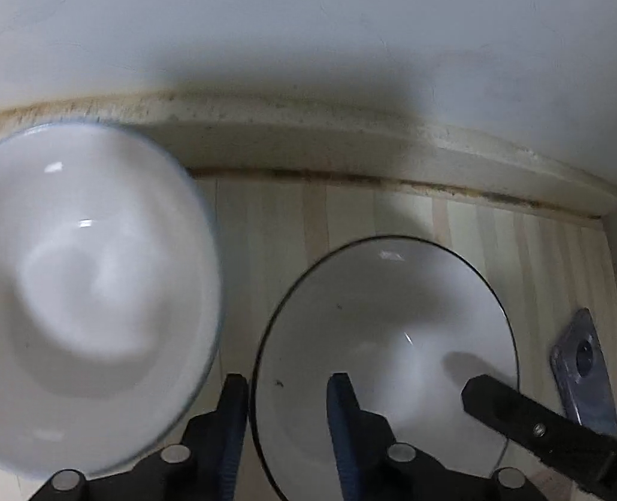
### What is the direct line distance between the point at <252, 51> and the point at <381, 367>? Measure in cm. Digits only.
14.6

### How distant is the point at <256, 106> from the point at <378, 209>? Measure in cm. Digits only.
9.4

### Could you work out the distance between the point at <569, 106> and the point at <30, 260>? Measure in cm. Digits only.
29.3

